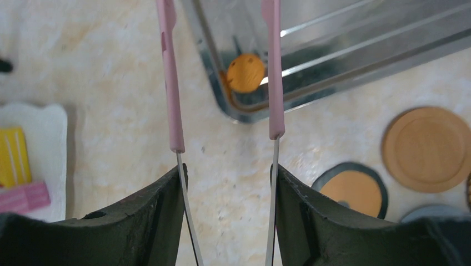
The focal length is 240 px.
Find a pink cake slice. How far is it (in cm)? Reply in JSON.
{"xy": [23, 199], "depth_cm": 27.8}
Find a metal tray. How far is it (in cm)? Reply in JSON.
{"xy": [354, 41], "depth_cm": 26.4}
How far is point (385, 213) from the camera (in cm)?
25.7
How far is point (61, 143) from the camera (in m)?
0.284
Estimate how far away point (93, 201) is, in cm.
29.7
